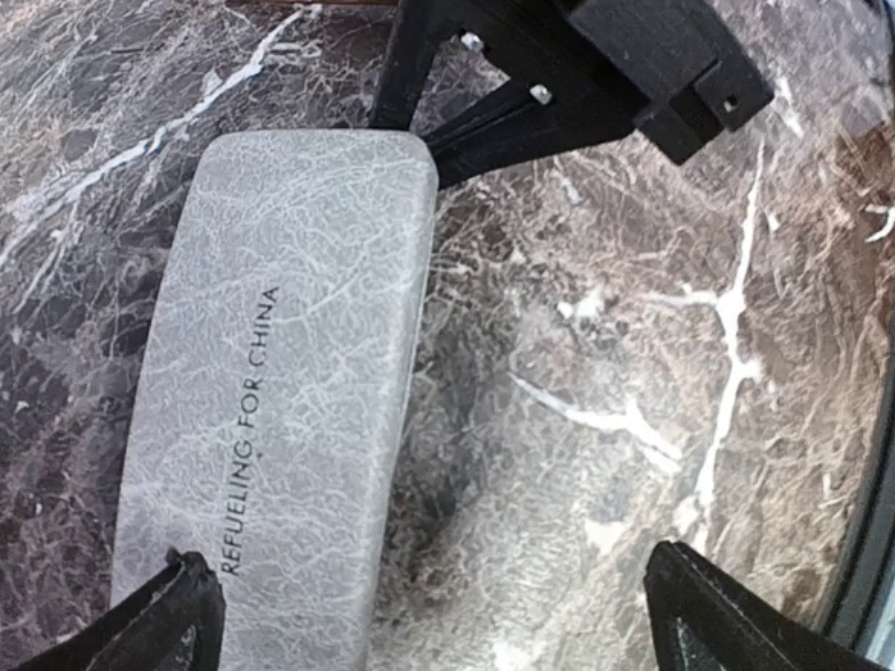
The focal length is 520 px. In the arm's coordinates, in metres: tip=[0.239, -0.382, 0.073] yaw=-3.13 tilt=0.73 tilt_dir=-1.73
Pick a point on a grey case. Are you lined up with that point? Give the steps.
Grey case: at (275, 384)
Where the gripper would land, going straight down: (405, 541)
Offset right in the image ≈ -0.033 m
Offset up in the image ≈ 0.041 m
Image right, in the arm's axes = (cos(yaw), sin(yaw)) = (cos(-3.13), sin(-3.13)) = (-1.000, -0.012)
Image up, in the arm's axes = (-sin(yaw), cos(yaw)) = (0.012, -1.000)
Move = offset right × image right + offset up × image up = -0.033 × (-1.000, -0.012) + 0.041 × (0.012, -1.000) = (0.033, -0.041) m
Target = tip + move = (0.239, -0.382) + (0.033, -0.041) = (0.272, -0.423) m
Length of the move = √(0.033² + (-0.041)²) = 0.053 m
Lined up (within 0.02 m)? 0.053 ≥ 0.02, so no
